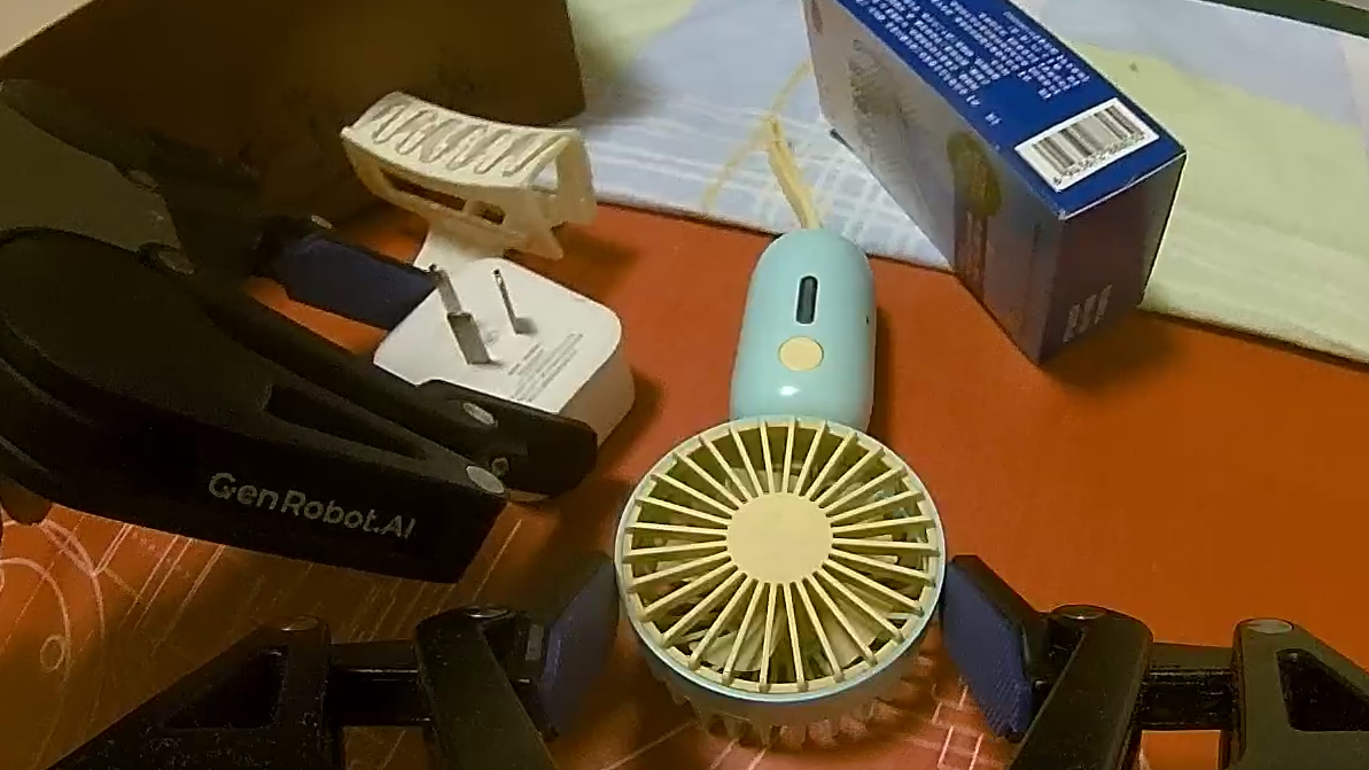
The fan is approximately 53 mm in width.
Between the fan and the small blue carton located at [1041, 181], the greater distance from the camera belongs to the small blue carton.
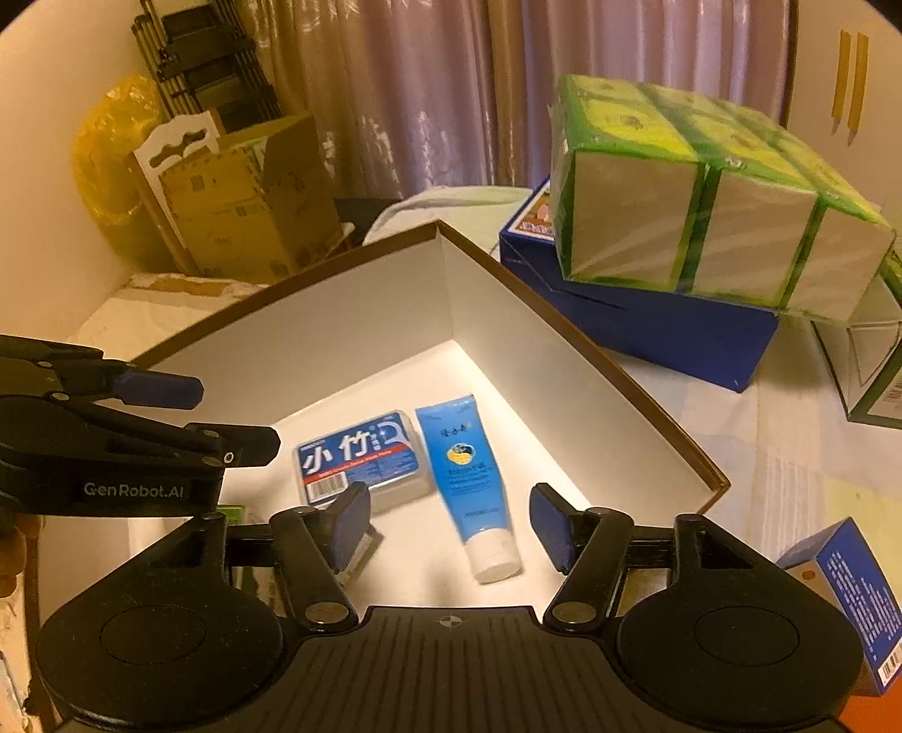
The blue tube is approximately 38 mm in width.
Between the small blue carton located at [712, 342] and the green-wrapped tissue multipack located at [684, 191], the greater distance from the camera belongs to the small blue carton.
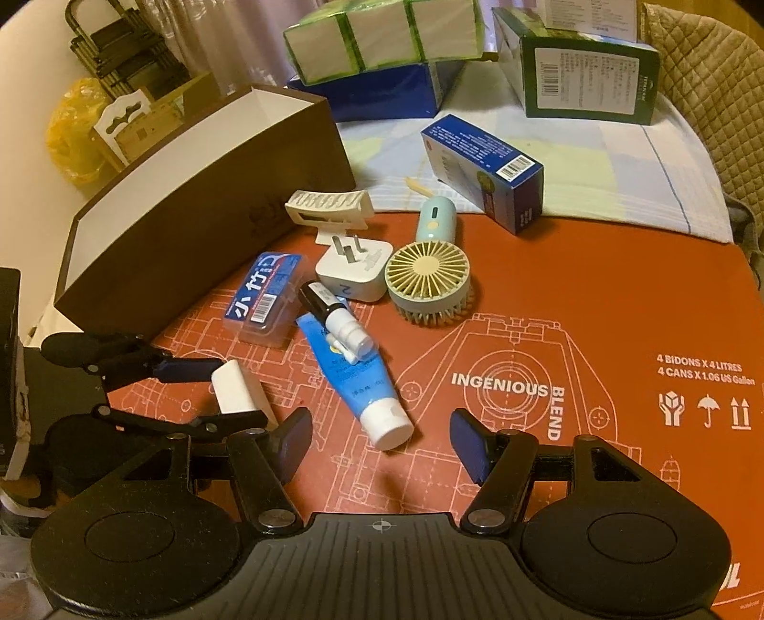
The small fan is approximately 59 mm in width.
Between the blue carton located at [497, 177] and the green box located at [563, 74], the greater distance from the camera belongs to the green box.
